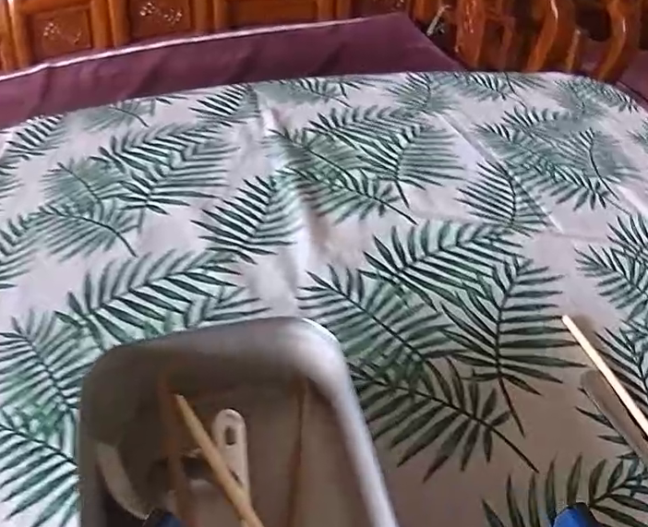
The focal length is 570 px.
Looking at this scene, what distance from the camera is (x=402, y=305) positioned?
35.6 cm

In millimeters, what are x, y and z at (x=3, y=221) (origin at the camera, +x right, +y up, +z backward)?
(-274, 47, -432)

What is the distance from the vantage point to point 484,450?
10.80 inches

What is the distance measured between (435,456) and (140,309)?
20.4cm

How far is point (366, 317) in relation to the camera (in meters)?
0.348

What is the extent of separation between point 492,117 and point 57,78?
32.32 inches

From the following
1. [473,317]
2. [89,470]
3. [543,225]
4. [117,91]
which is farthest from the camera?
[117,91]

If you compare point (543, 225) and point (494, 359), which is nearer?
point (494, 359)

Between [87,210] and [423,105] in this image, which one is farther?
[423,105]

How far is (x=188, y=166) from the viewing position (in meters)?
0.486

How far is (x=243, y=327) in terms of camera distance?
0.887 ft

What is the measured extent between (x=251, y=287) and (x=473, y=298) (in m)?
0.144

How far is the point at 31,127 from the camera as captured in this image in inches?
22.02

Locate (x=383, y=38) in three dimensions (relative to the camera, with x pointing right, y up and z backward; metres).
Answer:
(0.111, 0.462, -1.090)

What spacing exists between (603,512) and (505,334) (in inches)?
5.07

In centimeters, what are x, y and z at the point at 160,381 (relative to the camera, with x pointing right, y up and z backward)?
(-8.3, -5.7, -27.2)

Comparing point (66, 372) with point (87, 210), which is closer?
point (66, 372)

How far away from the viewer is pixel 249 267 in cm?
38.1

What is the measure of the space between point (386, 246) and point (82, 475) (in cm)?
26.1

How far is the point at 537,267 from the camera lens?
0.391m

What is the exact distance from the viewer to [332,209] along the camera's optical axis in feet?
1.427

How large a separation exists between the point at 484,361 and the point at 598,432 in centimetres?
8.0

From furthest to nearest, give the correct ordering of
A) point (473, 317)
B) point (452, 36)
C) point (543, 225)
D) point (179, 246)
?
point (452, 36) → point (543, 225) → point (179, 246) → point (473, 317)
